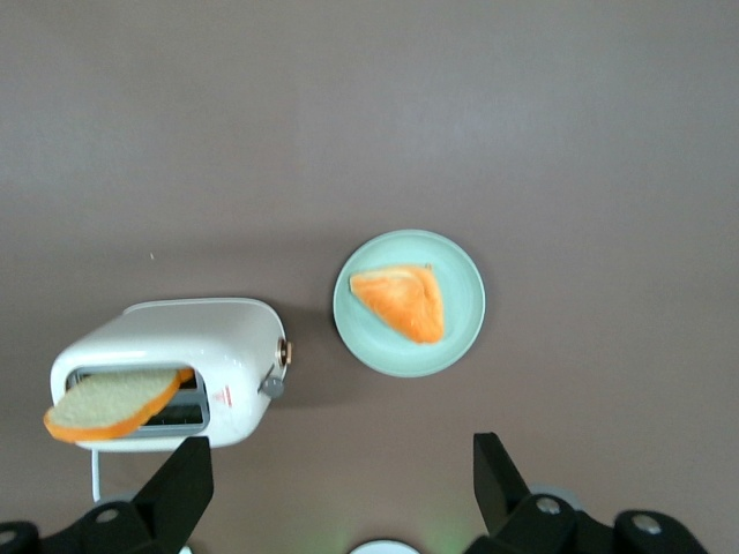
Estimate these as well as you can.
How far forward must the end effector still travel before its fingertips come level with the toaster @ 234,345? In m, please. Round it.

0.32 m

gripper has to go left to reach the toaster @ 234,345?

Yes

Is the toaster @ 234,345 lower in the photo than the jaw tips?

No

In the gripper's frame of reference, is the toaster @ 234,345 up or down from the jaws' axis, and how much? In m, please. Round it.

Down 0.06 m

